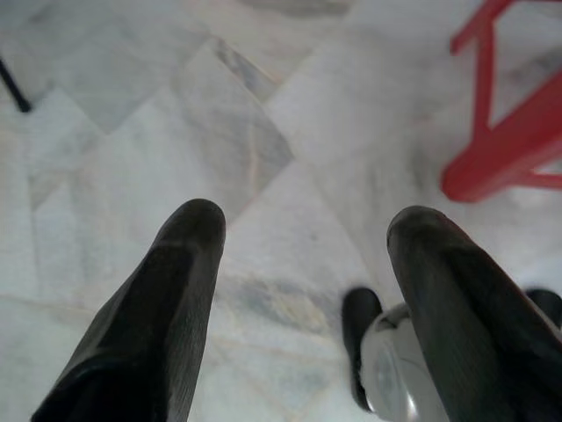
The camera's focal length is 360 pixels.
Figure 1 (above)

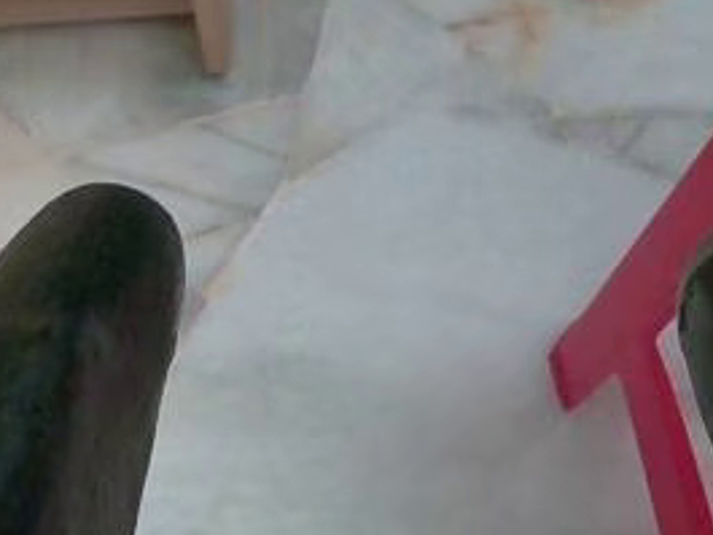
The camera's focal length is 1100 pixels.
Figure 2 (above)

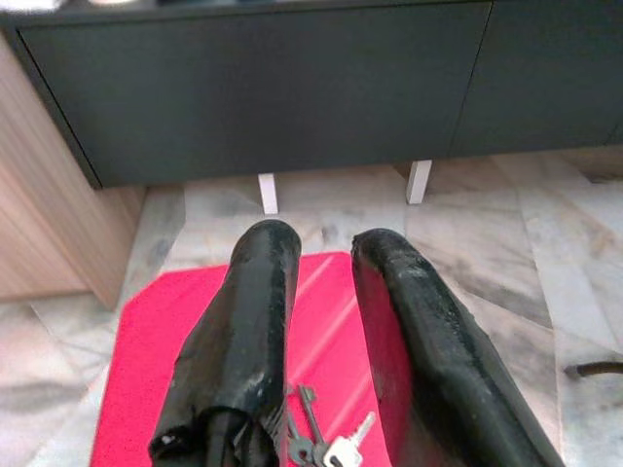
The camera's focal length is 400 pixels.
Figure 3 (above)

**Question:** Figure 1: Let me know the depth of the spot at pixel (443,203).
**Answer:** 0.622 m

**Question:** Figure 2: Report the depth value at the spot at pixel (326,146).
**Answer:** 0.724 m

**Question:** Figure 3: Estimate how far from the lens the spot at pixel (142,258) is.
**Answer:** 0.955 m

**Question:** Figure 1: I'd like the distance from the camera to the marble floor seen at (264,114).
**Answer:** 0.689 m

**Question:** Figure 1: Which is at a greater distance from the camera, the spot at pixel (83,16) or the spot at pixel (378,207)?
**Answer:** the spot at pixel (83,16)

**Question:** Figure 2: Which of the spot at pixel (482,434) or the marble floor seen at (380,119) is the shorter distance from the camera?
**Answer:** the spot at pixel (482,434)

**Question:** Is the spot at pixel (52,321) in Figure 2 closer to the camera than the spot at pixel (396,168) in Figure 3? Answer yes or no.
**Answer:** yes

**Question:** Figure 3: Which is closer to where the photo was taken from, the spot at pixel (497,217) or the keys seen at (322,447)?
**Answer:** the keys seen at (322,447)

